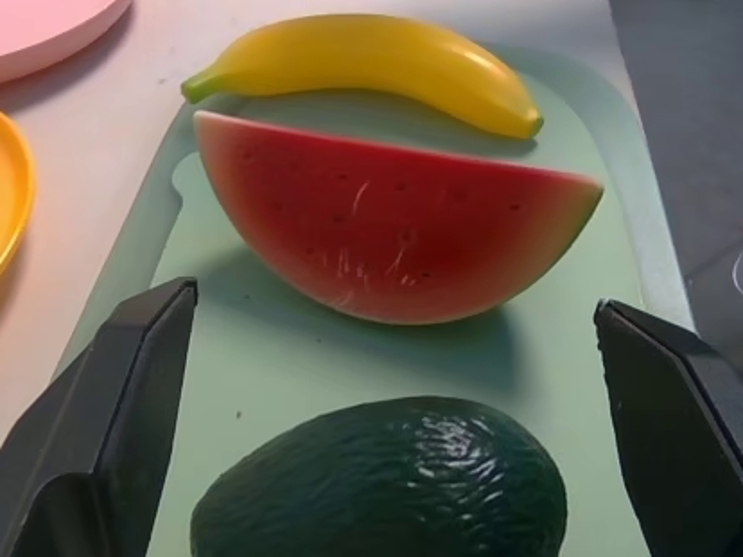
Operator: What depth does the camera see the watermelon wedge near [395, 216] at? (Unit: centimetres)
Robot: 21.9cm
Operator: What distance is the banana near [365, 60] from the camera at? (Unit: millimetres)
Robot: 338mm
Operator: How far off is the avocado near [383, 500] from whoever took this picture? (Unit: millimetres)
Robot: 152mm
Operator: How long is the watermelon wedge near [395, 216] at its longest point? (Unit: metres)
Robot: 0.113m
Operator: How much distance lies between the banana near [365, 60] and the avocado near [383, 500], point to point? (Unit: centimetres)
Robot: 24.0cm
